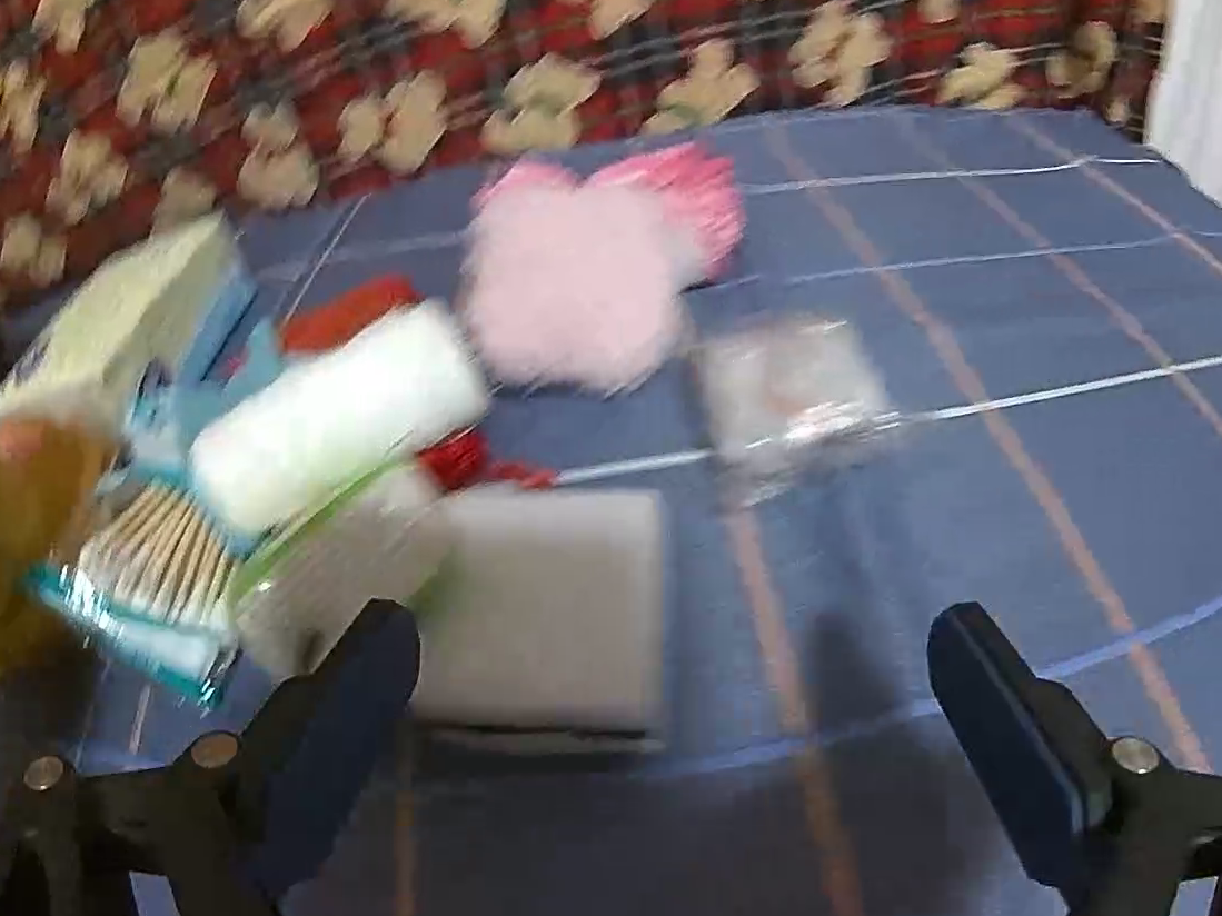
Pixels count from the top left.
Q: The blue checked cloth at [1203, 503] stays where it is. Does the pink plush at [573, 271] need to be moved left or right to reach it?
A. right
B. left
A: A
Q: Does the pink plush measure under 20cm across?
A. Yes
B. No
A: A
Q: In the camera image, is the pink plush up or down from the blue checked cloth at [1203, 503]?
A. up
B. down
A: A
